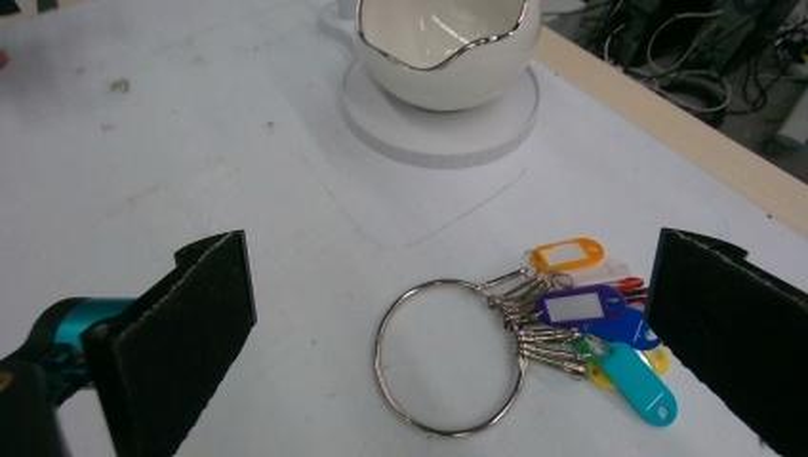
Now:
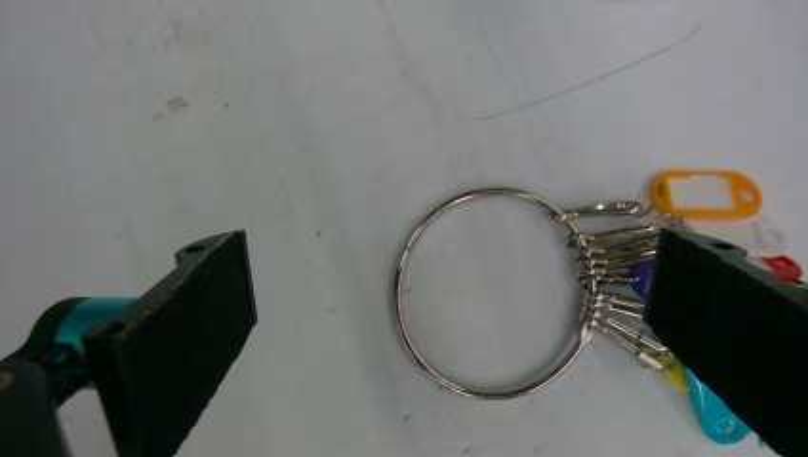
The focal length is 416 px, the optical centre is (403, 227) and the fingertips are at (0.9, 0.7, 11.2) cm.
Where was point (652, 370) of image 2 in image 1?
[585, 380]
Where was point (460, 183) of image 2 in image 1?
[405, 286]
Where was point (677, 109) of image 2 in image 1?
[529, 213]
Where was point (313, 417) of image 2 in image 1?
out of view
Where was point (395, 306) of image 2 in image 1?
[378, 381]
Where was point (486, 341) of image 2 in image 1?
[453, 390]
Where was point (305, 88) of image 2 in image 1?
[292, 253]
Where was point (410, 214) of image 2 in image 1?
[376, 312]
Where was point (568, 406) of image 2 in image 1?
[533, 427]
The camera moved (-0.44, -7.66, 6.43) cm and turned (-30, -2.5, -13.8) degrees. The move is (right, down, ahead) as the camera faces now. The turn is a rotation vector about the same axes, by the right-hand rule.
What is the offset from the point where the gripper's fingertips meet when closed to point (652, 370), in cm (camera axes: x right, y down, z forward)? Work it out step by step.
Match in image 1: (585, 380)
Lens distortion: small
With the camera's turn undone = (585, 380) rotated by (30, 2.5, 13.8) degrees = (579, 197)
Shift in y = 197 - 370 = -173 px
Pixels from centre = 197 - 227 = -30 px
Depth = (focal length · move down - pixels from centre · move ahead) / shift = (416 · (-7.66) - (-30) · 6.43) / (-173) = (-3186.56 - (-192.9)) / (-173) = -2993.66 / (-173) = 17.3 cm
Right of the camera ≈ 10.5 cm
Down from the camera ≈ 6.0 cm
Offset = (right, down, depth) - fingertips = (10.5, 6.0, 17.3) - (0.9, 0.7, 11.2) = (9.6, 5.3, 6.1) cm
Between the fingers? no
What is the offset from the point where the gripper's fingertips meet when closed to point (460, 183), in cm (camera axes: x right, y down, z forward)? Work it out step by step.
Match in image 1: (405, 286)
Lens distortion: small
With the camera's turn undone = (405, 286) rotated by (30, 2.5, 13.8) degrees = (437, 63)
Shift in y = 63 - 183 = -120 px
Pixels from centre = 63 - 227 = -164 px
Depth = (focal length · move down - pixels from centre · move ahead) / shift = (416 · (-7.66) - (-164) · 6.43) / (-120) = (-3186.56 - (-1054.52)) / (-120) = -2132.04 / (-120) = 17.8 cm
Right of the camera = (x - centre x) · depth / focal length = (460 - 403) · 17.8 / 416 = 2.4 cm
Down from the camera = (y - centre y) · depth / focal length = (183 - 227) · 17.8 / 416 = -1.9 cm
Offset = (right, down, depth) - fingertips = (2.4, -1.9, 17.8) - (0.9, 0.7, 11.2) = (1.5, -2.6, 6.6) cm
Between the fingers? no
